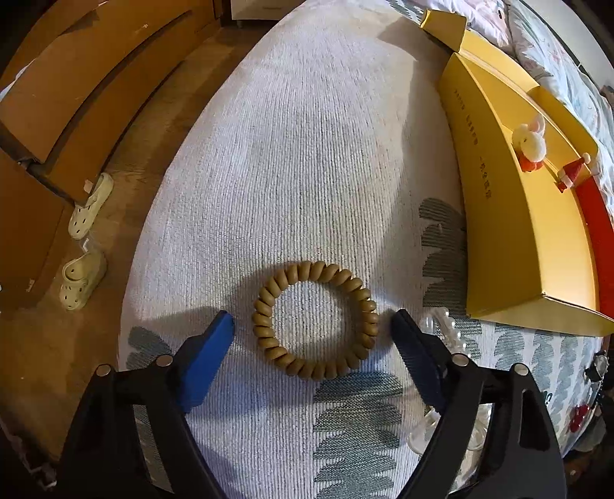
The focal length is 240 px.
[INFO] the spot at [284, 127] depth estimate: 14 cm
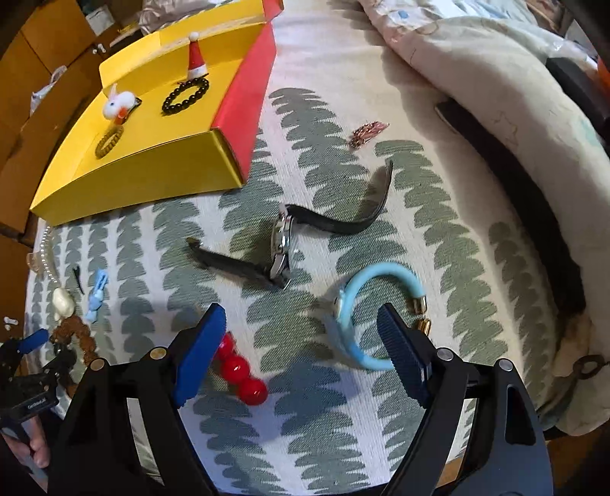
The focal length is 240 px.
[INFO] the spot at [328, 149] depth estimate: 17 cm
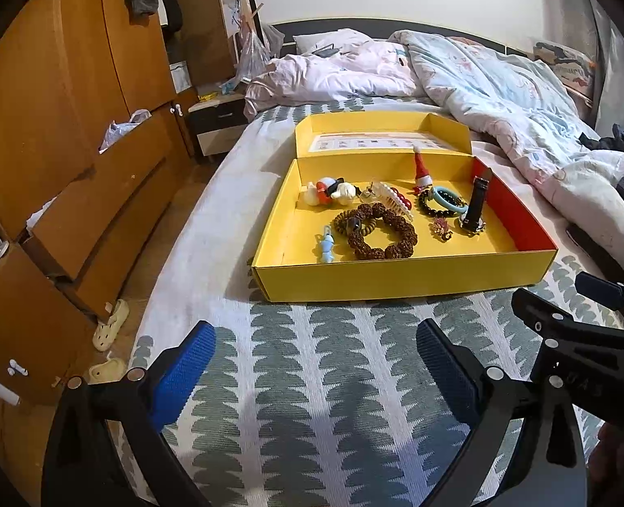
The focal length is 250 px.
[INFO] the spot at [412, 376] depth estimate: 20 cm
